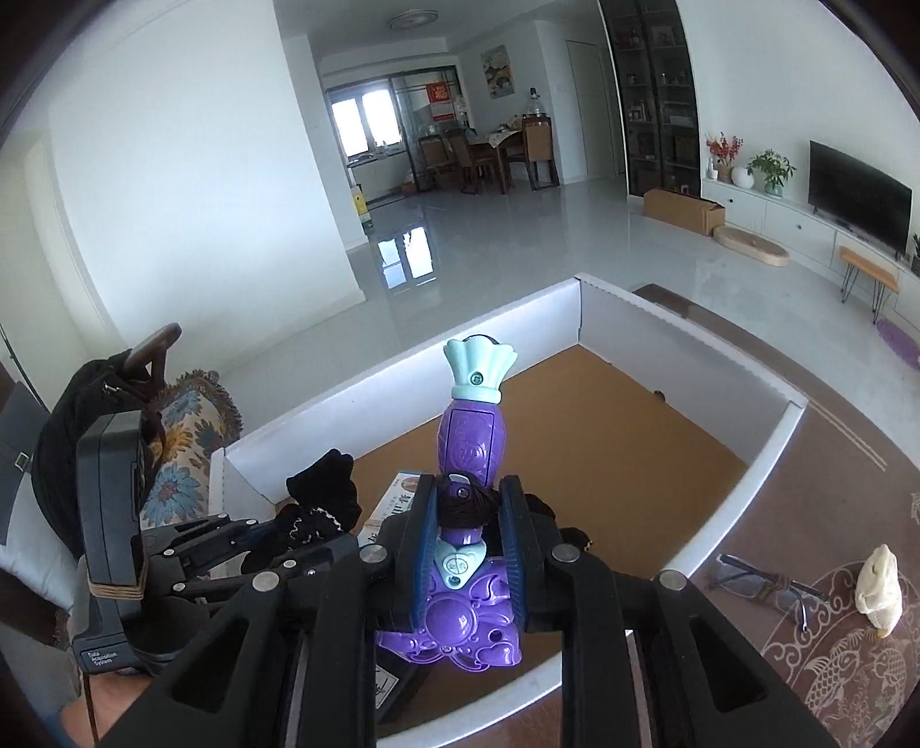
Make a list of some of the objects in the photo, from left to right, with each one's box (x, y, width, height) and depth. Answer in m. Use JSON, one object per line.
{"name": "floral upholstered chair", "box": [141, 370, 101, 159], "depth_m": 0.662}
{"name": "white cardboard box", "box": [209, 275, 598, 473], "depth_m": 0.269}
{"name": "brown cardboard box", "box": [353, 346, 393, 391], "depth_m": 0.307}
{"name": "wooden dining chair", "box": [419, 135, 36, 51], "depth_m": 4.253}
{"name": "wooden dining chair", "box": [447, 129, 49, 65], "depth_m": 3.631}
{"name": "wooden dining chair", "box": [500, 131, 27, 54], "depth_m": 3.498}
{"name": "wooden dining chair", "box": [522, 117, 37, 73], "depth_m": 3.156}
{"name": "brown cardboard box", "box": [644, 188, 82, 48], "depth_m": 1.953}

